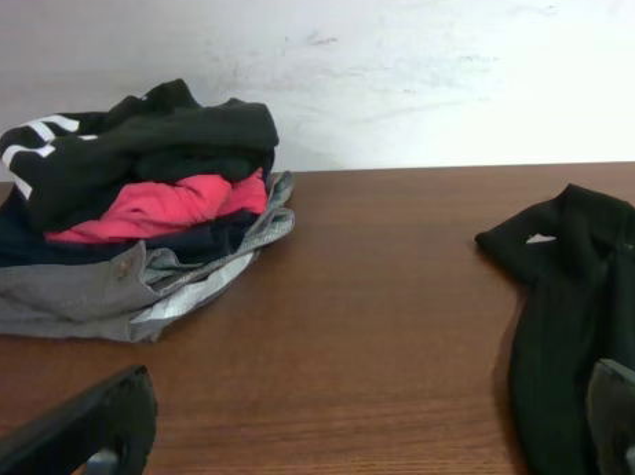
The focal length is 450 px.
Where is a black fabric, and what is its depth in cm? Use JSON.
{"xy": [163, 139], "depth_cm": 37.0}
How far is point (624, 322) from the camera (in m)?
0.336
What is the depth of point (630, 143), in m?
0.616
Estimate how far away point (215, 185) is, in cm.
38.8
